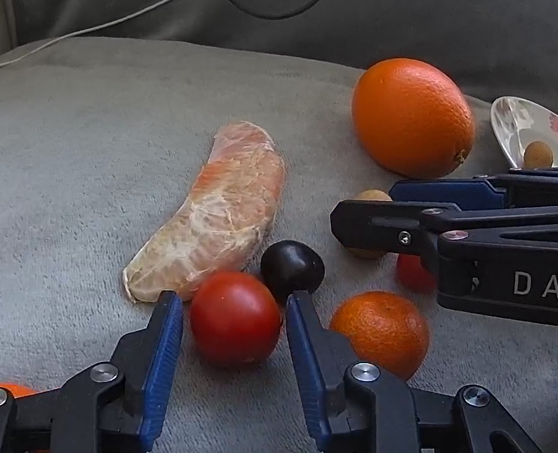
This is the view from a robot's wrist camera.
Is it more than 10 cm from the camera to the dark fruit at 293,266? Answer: yes
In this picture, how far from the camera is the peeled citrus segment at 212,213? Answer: about 13.9 cm
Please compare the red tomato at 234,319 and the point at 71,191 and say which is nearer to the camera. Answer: the red tomato at 234,319
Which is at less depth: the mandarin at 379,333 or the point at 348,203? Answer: the mandarin at 379,333
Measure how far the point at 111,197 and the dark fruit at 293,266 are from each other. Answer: about 8.7 cm
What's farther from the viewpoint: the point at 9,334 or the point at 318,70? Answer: the point at 318,70
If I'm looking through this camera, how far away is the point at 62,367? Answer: about 10.6 cm
